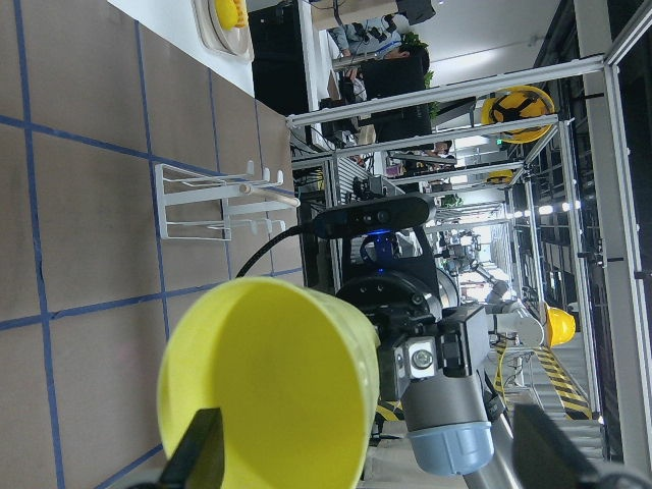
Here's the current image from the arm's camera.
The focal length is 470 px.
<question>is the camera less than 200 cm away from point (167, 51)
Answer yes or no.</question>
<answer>yes</answer>
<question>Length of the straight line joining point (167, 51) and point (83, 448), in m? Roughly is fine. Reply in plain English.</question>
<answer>The distance from point (167, 51) to point (83, 448) is 0.69 m.</answer>
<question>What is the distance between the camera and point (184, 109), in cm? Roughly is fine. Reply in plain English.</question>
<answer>Measured from the camera, point (184, 109) is 93 cm away.</answer>
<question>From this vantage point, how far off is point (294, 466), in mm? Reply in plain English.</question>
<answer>The range from the camera to point (294, 466) is 195 mm.</answer>
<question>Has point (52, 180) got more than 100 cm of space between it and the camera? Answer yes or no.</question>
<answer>no</answer>
